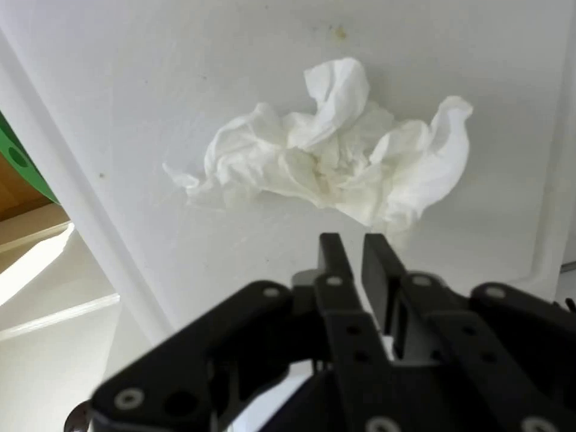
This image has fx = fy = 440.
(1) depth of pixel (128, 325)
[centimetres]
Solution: The depth is 74.5 centimeters.
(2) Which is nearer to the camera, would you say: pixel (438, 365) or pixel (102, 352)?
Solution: Pixel (438, 365) is the nearer one.
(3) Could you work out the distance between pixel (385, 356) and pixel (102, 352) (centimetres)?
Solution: About 77.5 centimeters.
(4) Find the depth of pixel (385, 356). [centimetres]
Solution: About 8.9 centimeters from the camera.
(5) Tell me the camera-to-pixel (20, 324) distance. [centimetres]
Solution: I'd estimate 90.6 centimeters.
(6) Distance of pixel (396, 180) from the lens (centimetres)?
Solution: Estimated at 20.0 centimeters.
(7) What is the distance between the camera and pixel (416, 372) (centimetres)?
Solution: About 9.4 centimeters.
